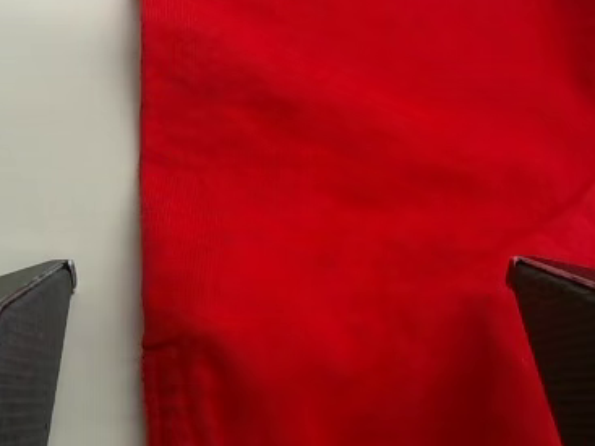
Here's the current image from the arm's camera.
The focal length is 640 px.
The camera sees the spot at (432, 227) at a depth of 11.6 cm.
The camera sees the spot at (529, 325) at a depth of 9.2 cm.
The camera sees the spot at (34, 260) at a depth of 10.1 cm.
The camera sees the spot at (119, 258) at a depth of 10.6 cm.
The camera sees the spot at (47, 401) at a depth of 7.5 cm.
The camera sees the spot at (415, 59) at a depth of 14.0 cm.
